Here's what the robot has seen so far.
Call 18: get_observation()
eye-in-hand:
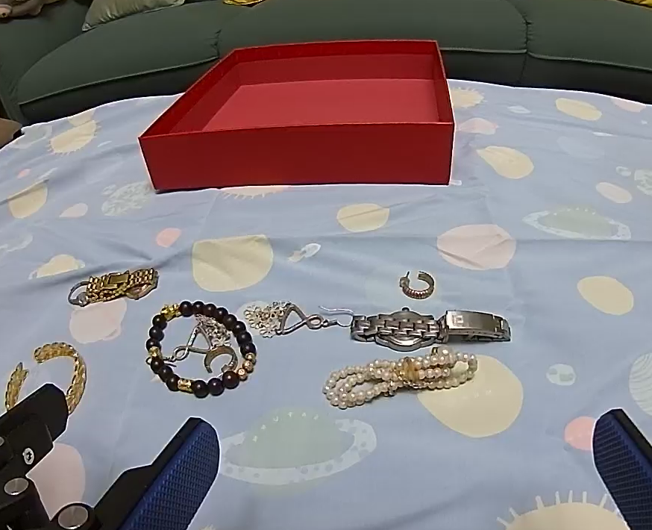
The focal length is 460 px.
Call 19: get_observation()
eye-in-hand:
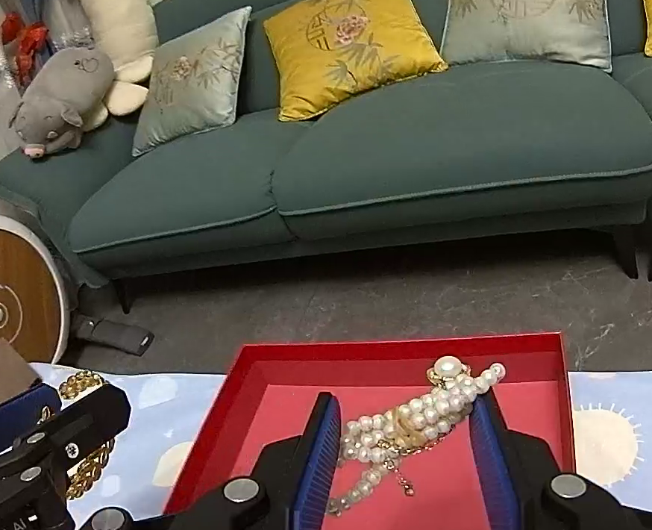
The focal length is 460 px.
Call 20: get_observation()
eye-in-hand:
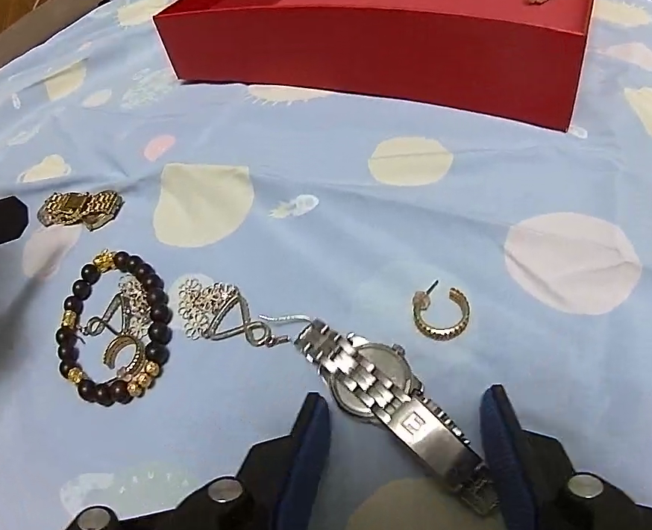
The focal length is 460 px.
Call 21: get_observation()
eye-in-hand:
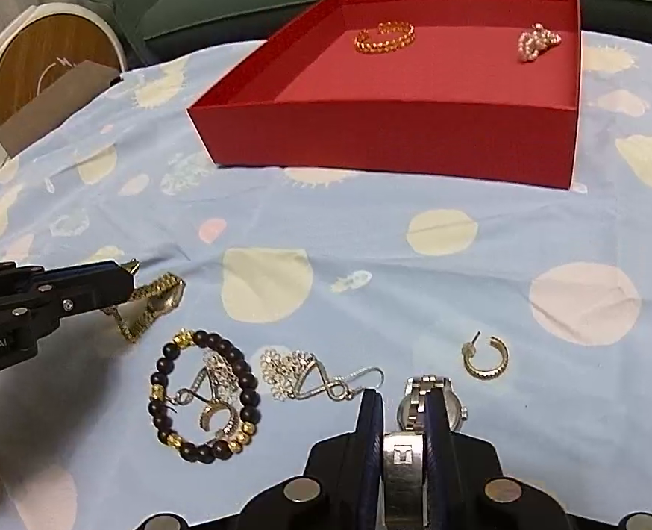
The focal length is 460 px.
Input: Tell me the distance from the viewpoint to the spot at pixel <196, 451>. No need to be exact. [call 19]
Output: 28 cm
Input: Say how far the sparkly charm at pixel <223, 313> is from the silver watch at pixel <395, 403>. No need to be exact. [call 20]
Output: 7 cm
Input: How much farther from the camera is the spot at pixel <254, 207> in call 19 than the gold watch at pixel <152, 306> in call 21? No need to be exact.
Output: 65 cm
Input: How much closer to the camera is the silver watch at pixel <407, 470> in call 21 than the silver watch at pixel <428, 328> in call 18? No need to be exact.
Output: 13 cm
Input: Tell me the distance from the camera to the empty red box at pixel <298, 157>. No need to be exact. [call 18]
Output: 32 cm
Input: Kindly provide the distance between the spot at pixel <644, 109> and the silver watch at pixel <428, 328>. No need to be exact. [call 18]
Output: 42 cm
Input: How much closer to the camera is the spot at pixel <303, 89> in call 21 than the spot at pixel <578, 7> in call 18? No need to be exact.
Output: 50 cm
